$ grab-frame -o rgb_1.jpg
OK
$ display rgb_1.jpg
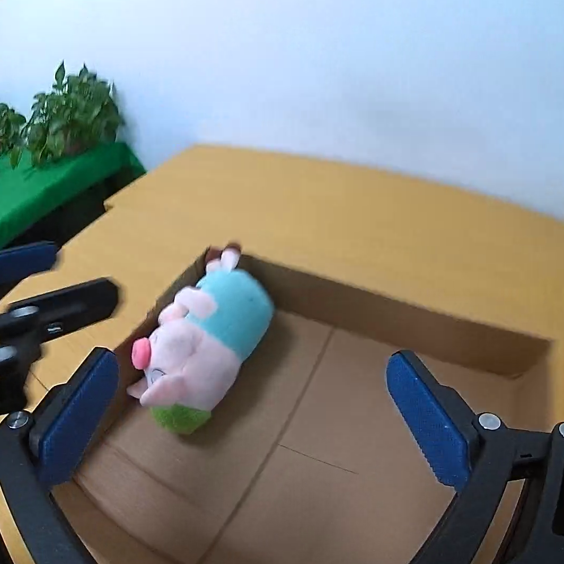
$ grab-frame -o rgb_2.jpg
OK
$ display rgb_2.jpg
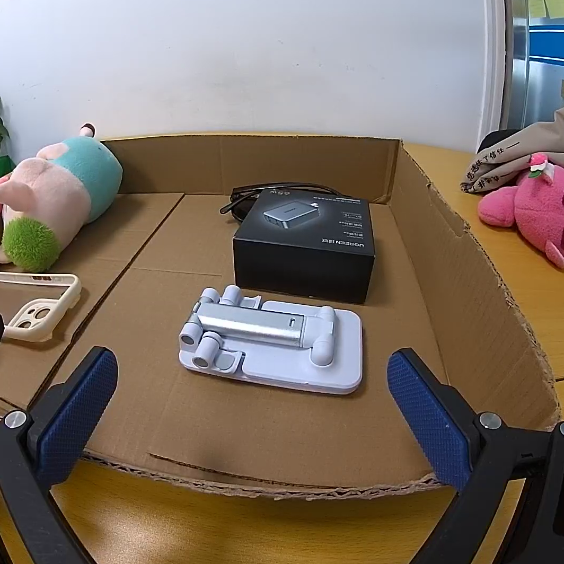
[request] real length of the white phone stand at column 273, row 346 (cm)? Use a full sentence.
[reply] The longest side of the white phone stand at column 273, row 346 is approximately 10.8 centimeters.
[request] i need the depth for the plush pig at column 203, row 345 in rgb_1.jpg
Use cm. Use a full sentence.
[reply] The plush pig at column 203, row 345 in rgb_1.jpg lies at roughly 29.9 centimeters from the camera.
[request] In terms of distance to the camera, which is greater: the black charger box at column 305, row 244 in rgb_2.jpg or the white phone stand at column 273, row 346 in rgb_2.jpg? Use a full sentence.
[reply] Of the two, the black charger box at column 305, row 244 in rgb_2.jpg and the white phone stand at column 273, row 346 in rgb_2.jpg, the farther is the black charger box.
